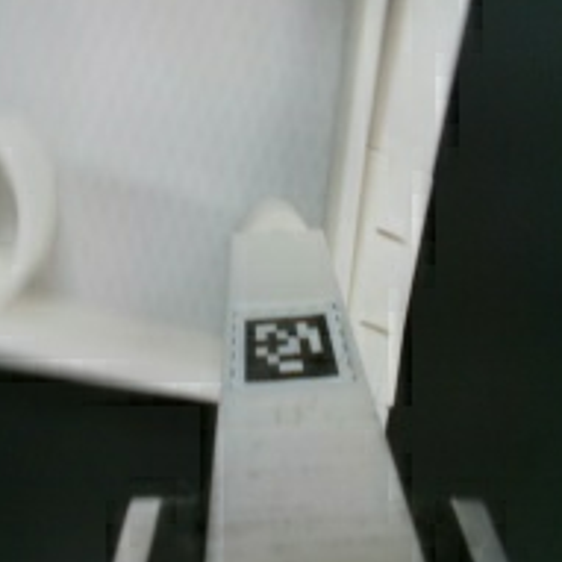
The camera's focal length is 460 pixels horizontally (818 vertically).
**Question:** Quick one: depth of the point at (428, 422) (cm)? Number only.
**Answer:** 20.9

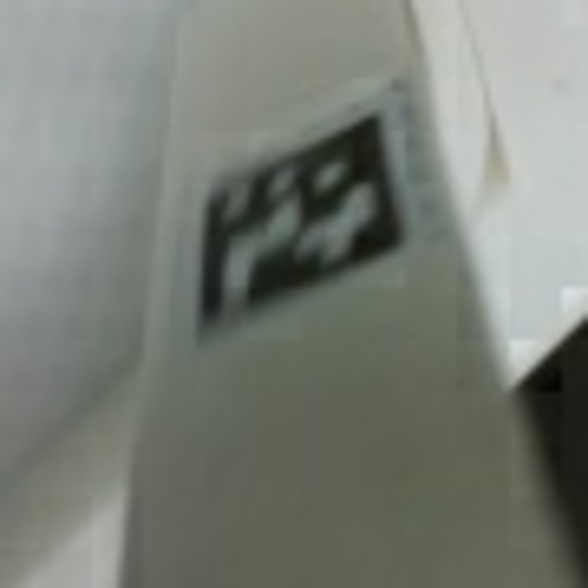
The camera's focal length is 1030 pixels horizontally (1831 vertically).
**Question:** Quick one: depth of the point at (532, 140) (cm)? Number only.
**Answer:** 17.2

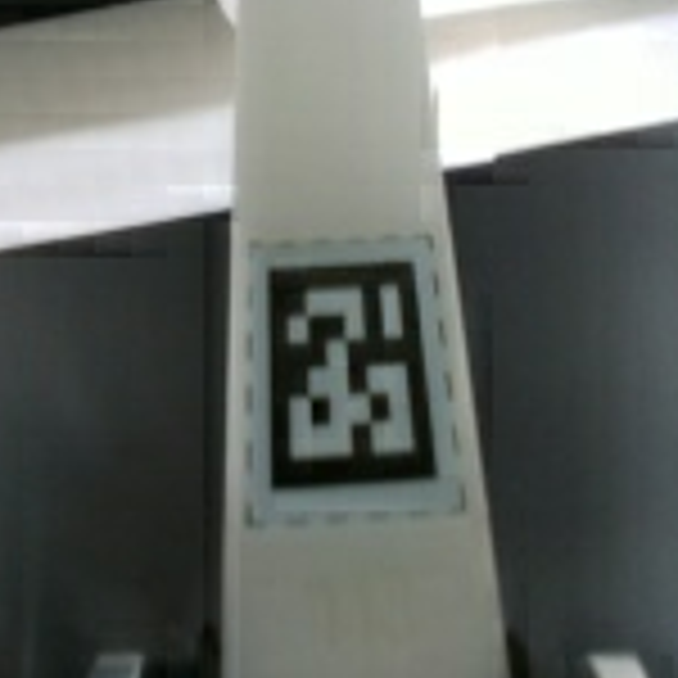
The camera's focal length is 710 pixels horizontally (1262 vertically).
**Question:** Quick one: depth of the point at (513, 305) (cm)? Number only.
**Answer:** 26.5

